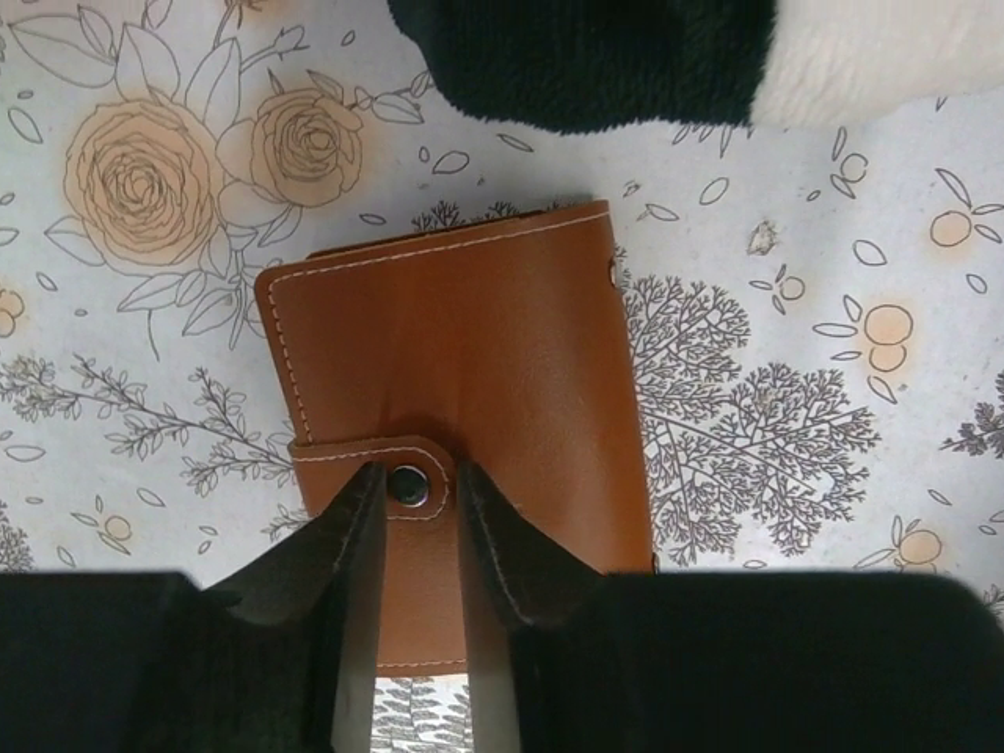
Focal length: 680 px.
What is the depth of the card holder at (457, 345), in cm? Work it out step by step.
Actual span ≈ 7.8 cm
Opposite edges: (298, 479), (638, 416)
Span in the image = √((638 - 298)² + (479 - 416)²) = 346 px
Distance = focal length × actual span / span in the image = 680 × 7.8 / 346 = 15.3 cm
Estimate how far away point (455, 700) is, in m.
0.192
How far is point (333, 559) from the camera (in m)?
0.088
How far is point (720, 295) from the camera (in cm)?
15.7
